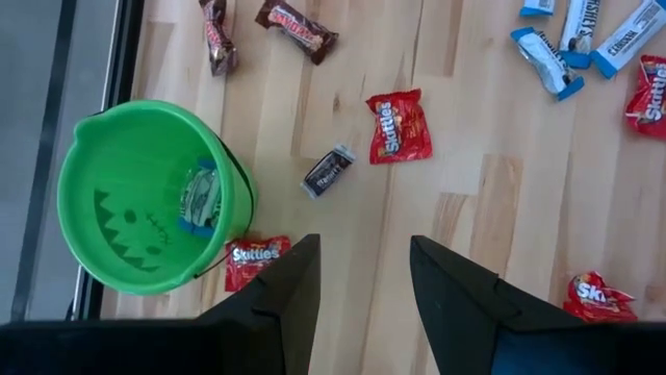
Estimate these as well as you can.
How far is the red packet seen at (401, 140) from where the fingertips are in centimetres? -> 28.3 cm
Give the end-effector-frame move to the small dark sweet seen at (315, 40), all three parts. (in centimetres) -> 3.4 cm to the left / 8.6 cm up / 32.3 cm forward
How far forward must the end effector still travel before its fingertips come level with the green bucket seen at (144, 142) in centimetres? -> 24.1 cm
